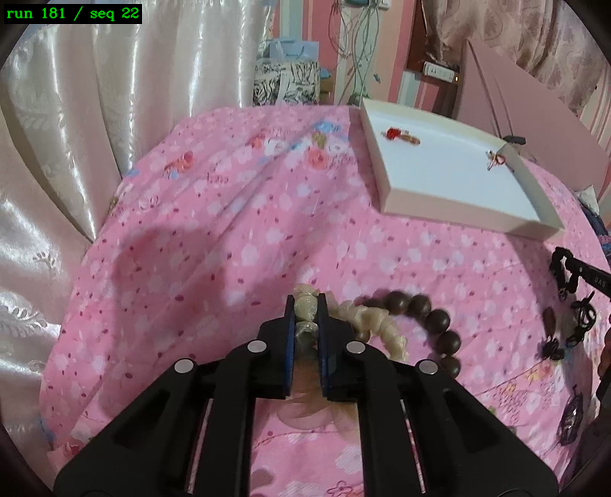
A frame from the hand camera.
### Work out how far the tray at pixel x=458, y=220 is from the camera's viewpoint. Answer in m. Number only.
0.214

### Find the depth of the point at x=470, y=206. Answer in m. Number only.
0.196

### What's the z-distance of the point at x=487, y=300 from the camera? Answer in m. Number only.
0.168

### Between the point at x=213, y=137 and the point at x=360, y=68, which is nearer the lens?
point at x=213, y=137

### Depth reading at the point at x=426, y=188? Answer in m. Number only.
0.252

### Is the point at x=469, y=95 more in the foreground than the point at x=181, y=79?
No

